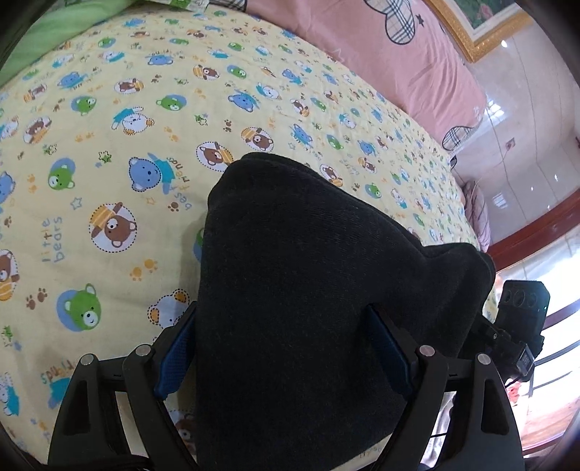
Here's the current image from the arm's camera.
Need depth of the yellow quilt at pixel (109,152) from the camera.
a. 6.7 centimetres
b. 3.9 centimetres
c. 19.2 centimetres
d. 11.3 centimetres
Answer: d. 11.3 centimetres
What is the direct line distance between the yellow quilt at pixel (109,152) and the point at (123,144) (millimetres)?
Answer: 13 millimetres
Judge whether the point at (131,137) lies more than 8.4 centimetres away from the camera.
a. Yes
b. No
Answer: a. Yes
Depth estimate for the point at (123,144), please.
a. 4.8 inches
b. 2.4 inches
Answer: a. 4.8 inches
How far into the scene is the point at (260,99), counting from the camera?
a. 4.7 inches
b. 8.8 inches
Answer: b. 8.8 inches
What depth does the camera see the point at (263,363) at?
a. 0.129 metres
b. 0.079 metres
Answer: b. 0.079 metres
